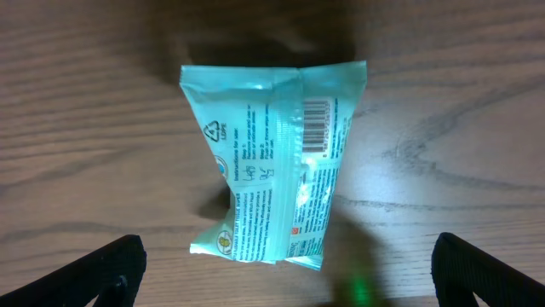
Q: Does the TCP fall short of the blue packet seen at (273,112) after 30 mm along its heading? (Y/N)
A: Y
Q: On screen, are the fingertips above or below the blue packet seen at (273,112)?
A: In the camera image, the fingertips are below the blue packet seen at (273,112).
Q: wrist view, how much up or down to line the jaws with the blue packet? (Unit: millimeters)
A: Jog 35 mm up.
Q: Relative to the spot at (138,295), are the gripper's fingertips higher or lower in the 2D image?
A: In the 2D image, the gripper's fingertips appear higher than the spot at (138,295).
